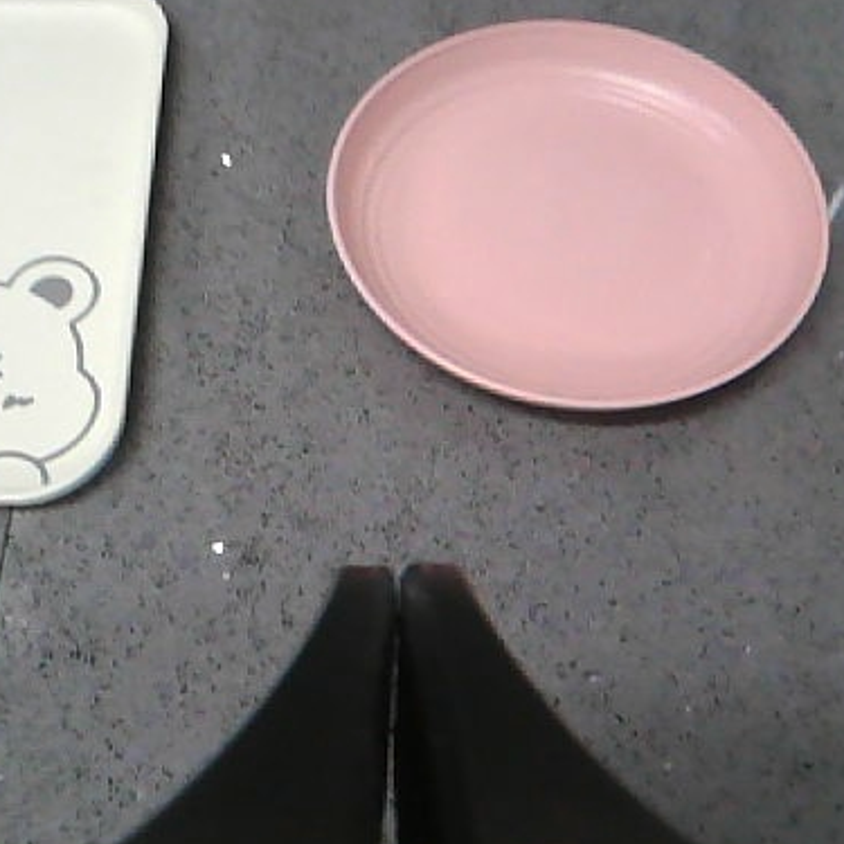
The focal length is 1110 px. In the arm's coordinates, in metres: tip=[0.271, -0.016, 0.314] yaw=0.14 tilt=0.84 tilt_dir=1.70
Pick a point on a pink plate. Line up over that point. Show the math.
Pink plate: at (577, 214)
Where the gripper would land: (370, 840)
Gap right in the picture ≈ 0.082 m
Gap up in the picture ≈ 0.244 m
Picture right, in the arm's axes = (cos(yaw), sin(yaw)) = (cos(0.14), sin(0.14)) = (0.990, 0.140)
Picture up, in the arm's axes = (-sin(yaw), cos(yaw)) = (-0.140, 0.990)
Move = gap right × picture right + gap up × picture up = 0.082 × (0.990, 0.140) + 0.244 × (-0.140, 0.990) = (0.047, 0.253) m
New position = tip + move = (0.271, -0.016) + (0.047, 0.253) = (0.318, 0.237) m
Distance to move = √(0.047² + 0.253²) = 0.257 m
Lined up already (within 0.02 m)? 0.257 ≥ 0.02, so no
